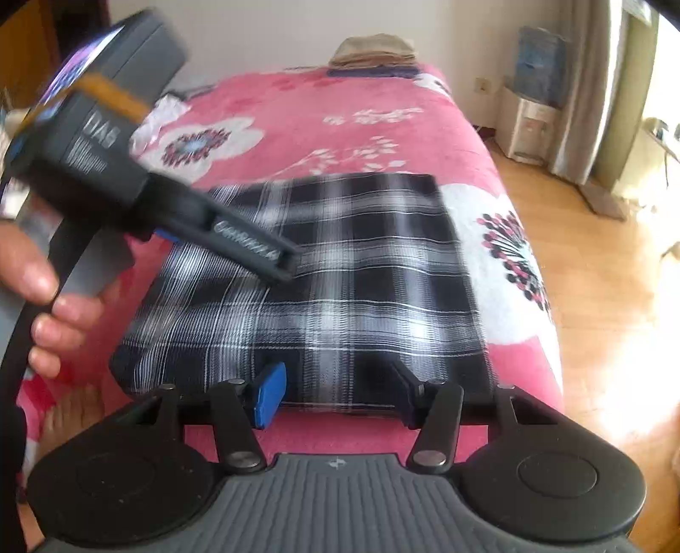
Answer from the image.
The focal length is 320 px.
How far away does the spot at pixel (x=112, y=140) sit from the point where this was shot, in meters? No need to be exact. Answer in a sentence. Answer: The camera is separated from the spot at pixel (x=112, y=140) by 0.08 m.
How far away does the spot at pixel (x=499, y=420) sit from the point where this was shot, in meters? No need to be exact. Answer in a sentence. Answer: The camera is separated from the spot at pixel (x=499, y=420) by 0.07 m.
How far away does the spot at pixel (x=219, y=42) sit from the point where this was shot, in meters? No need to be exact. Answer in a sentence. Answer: The camera is separated from the spot at pixel (x=219, y=42) by 1.33 m.
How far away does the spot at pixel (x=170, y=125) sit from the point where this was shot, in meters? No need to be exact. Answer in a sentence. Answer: The camera is separated from the spot at pixel (x=170, y=125) by 0.57 m.
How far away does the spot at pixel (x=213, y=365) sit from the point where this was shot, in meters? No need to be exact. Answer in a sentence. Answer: The camera is separated from the spot at pixel (x=213, y=365) by 0.18 m.
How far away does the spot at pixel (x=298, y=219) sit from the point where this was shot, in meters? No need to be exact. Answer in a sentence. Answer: The camera is separated from the spot at pixel (x=298, y=219) by 0.28 m.
